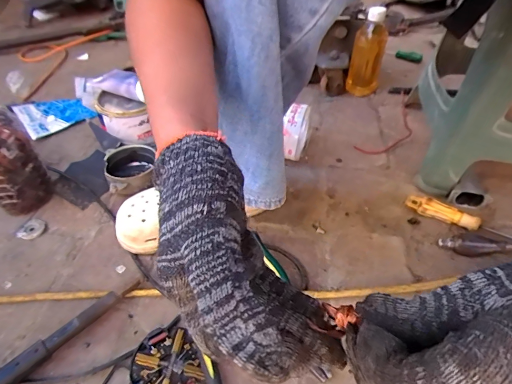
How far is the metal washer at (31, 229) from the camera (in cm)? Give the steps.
Opposite edges: (18, 238), (45, 221)
Real span ~ 5.2 cm
Apparent span = sqrt((45 - 18)**2 + (238 - 221)**2) = 32 px
Focal length ~ 340 px
Distance = focal length * real span / apparent span = 340 * 5.2 / 32 = 55.2 cm
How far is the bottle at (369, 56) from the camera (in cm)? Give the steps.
Opposite edges: (379, 5), (359, 96)
Real span ~ 20.7 cm
Apparent span = sqrt((379 - 359)**2 + (96 - 5)**2) = 93 px
Distance = focal length * real span / apparent span = 340 * 20.7 / 93 = 75.7 cm
